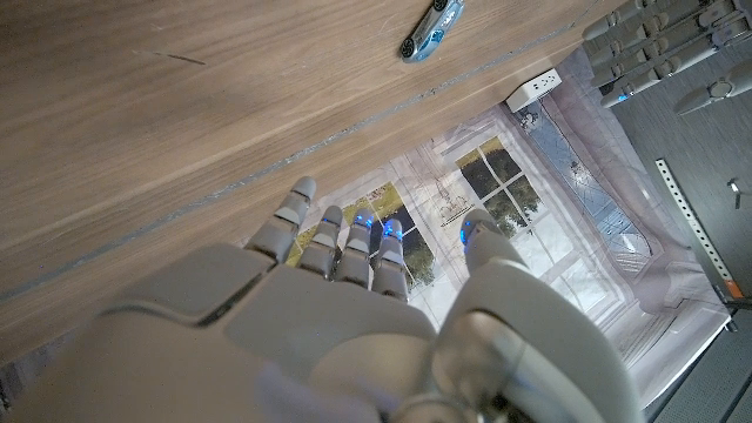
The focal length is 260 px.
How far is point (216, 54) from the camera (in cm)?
17.3
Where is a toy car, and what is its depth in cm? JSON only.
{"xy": [429, 27], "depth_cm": 24.9}
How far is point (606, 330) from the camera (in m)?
0.686
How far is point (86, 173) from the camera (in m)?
0.198
